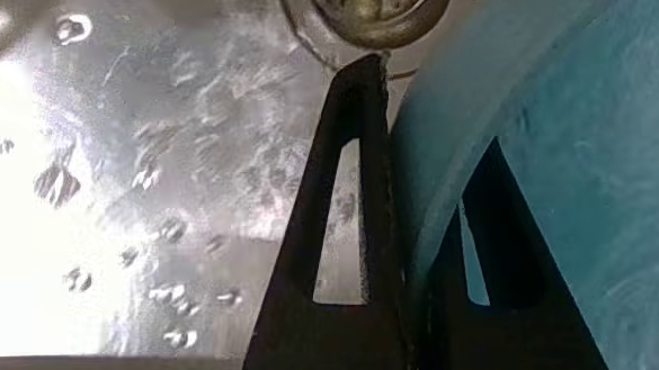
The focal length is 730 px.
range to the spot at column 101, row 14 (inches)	12.9
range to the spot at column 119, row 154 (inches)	13.5
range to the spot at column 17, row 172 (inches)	13.0
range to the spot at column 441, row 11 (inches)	15.0
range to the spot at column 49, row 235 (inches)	13.3
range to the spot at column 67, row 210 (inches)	13.4
